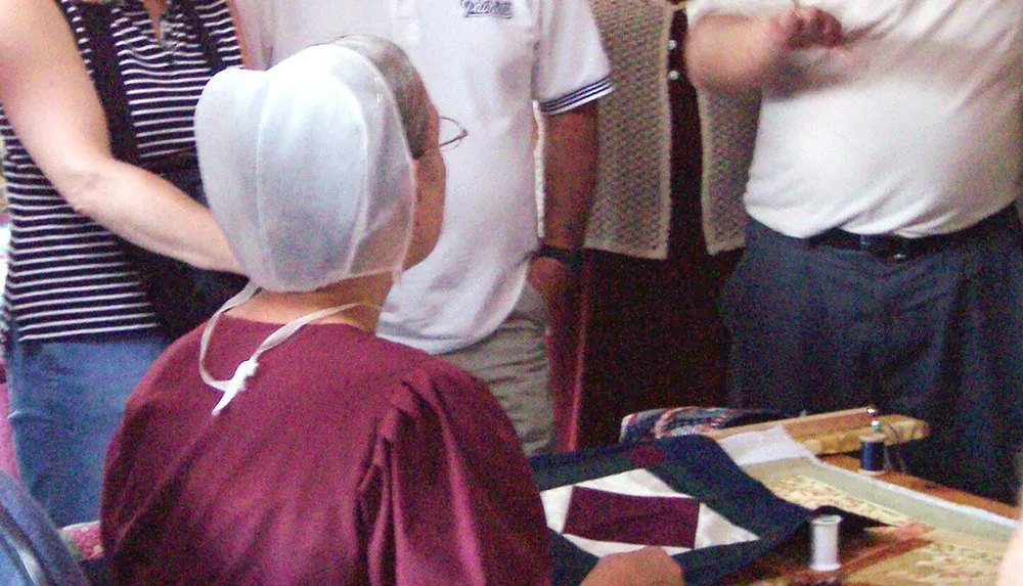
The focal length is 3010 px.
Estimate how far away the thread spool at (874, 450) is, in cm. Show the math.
Edge pixels: (873, 430), (872, 475)
True size ≈ 5.4 cm
Size in the image = sqrt((873 - 872)^2 + (475 - 430)^2) = 45 px
Depth = focal length * true size / size in the image = 3010 * 5.4 / 45 = 361.2 cm
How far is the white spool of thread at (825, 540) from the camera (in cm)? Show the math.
Edge pixels: (826, 515), (825, 572)
True size ≈ 6.4 cm
Size in the image = sqrt((826 - 825)^2 + (572 - 515)^2) = 57 px
Depth = focal length * true size / size in the image = 3010 * 6.4 / 57 = 338.0 cm
